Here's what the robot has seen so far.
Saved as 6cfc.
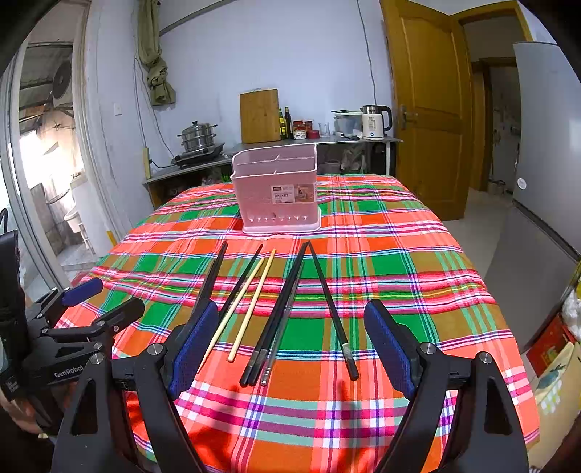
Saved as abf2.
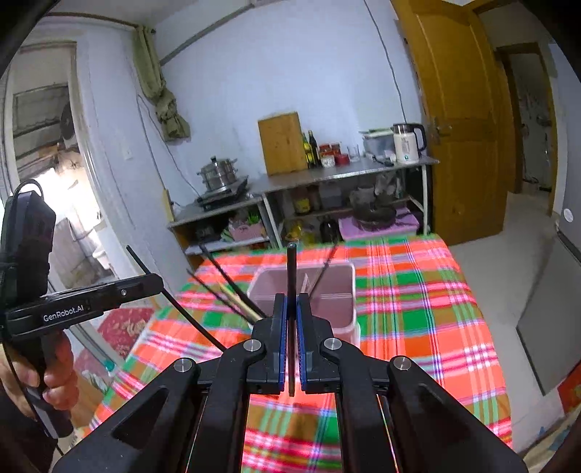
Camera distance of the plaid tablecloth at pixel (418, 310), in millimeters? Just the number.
341

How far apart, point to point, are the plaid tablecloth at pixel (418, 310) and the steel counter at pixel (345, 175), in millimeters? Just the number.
1010

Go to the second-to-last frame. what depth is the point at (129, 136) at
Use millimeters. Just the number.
1124

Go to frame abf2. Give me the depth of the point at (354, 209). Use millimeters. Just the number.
1535

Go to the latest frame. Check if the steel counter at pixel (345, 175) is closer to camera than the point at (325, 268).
No

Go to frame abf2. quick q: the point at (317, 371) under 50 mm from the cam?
No

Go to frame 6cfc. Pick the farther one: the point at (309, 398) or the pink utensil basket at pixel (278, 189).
pink utensil basket at pixel (278, 189)

